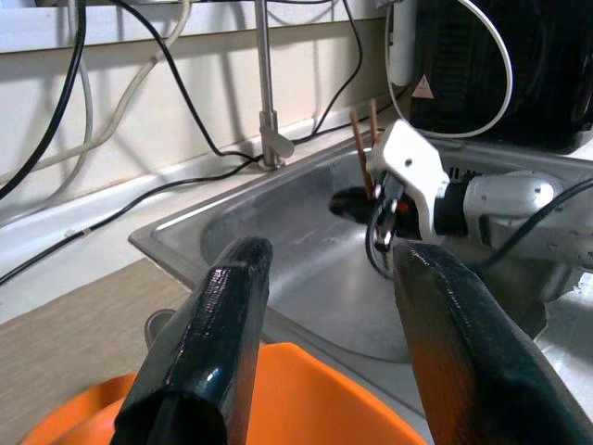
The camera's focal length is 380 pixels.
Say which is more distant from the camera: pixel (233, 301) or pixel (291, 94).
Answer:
pixel (291, 94)
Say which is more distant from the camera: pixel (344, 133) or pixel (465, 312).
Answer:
pixel (344, 133)
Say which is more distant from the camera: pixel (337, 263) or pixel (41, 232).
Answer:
pixel (337, 263)
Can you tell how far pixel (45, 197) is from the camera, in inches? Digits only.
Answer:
17.0
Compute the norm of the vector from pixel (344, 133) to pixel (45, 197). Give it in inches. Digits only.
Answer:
20.4
